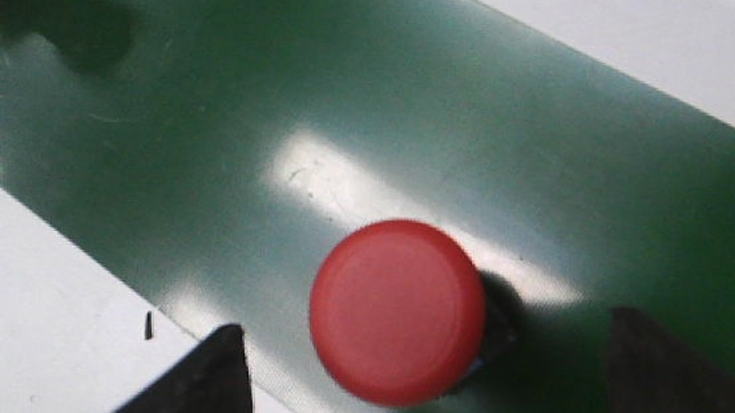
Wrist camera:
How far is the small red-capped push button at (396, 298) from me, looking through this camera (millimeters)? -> Roughly 130 millimeters
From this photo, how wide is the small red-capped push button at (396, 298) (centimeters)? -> Roughly 3.5 centimeters
